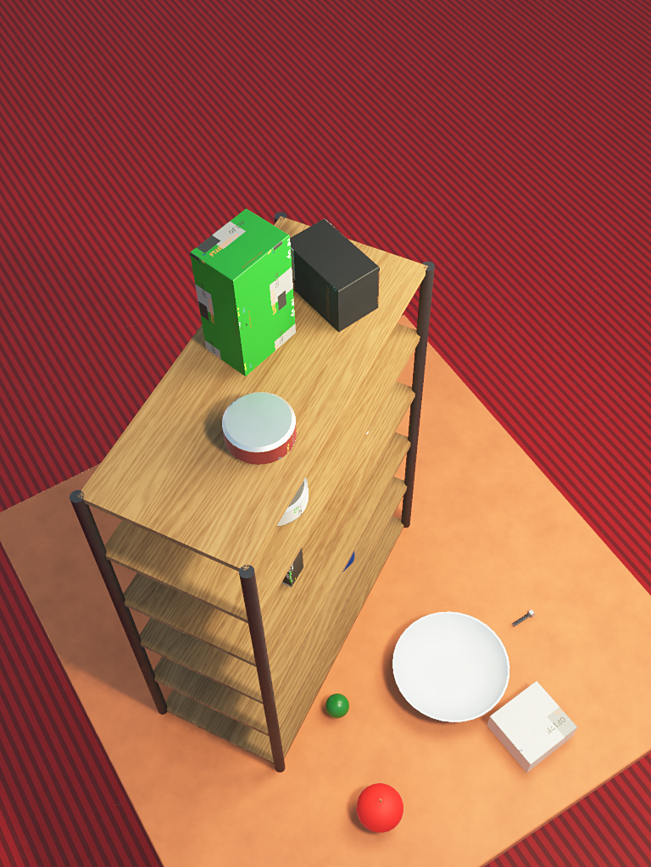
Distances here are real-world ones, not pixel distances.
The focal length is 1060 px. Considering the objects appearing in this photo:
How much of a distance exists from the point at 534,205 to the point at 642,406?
2.677 feet

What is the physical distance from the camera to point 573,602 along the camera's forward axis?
1866 mm

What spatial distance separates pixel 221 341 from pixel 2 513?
0.89m

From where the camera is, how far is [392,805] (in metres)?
1.61

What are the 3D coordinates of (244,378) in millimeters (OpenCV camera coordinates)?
(-99, -68, 1301)

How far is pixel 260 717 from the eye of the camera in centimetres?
161.0

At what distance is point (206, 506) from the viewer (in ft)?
3.93

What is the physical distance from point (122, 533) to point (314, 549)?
0.910ft

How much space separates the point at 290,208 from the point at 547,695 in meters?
2.05

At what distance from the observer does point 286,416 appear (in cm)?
122.4

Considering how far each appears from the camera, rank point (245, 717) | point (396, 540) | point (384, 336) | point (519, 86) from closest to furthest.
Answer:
point (384, 336) → point (245, 717) → point (396, 540) → point (519, 86)

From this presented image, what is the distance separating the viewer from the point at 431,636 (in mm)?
1815

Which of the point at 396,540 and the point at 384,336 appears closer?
the point at 384,336

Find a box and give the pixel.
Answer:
(333, 275)

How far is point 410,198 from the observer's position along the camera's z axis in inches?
132.90

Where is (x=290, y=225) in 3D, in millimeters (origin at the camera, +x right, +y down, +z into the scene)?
(-48, -284, 1450)

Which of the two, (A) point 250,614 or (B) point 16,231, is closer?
(A) point 250,614

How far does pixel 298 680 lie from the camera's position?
1642mm
